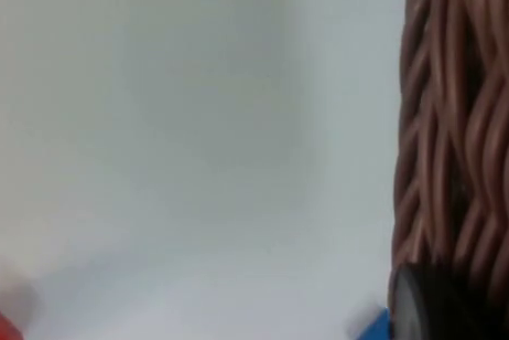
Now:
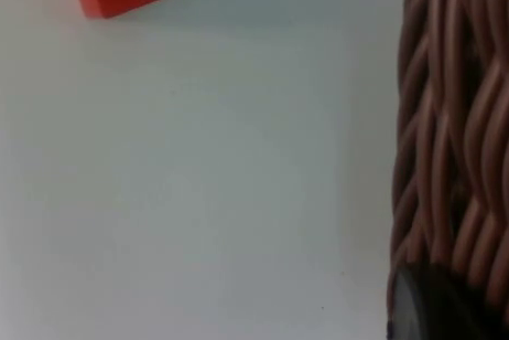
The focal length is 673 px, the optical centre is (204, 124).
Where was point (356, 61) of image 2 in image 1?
[201, 295]
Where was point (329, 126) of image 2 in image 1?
out of view
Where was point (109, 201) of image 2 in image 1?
out of view
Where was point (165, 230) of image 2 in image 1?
out of view
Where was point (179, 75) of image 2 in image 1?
out of view
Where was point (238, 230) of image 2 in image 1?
out of view
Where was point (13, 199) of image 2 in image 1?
out of view
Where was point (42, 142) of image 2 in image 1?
out of view
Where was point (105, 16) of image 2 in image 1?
out of view
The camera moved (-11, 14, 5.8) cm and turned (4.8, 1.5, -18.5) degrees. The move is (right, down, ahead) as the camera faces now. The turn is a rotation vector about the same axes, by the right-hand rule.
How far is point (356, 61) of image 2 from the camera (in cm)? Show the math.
In image 1: (201, 295)
Lens distortion: small
With the camera's turn undone = (201, 295) rotated by (-4.8, -1.5, 18.5) degrees = (119, 343)
Shift in y = 343 − 61 = 282 px
Pixels from centre = 343 − 124 = 219 px
Depth = (focal length × move down − pixels from centre × move ahead) ÷ shift = (673 × 14 − 219 × 5.8) ÷ 282 = (9422 − 1270.2) ÷ 282 = 8151.8 ÷ 282 = 28.9 cm
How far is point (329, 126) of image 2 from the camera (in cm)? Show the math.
In image 1: out of view, so can't triangulate
Depth by eye ≈ 29.2 cm
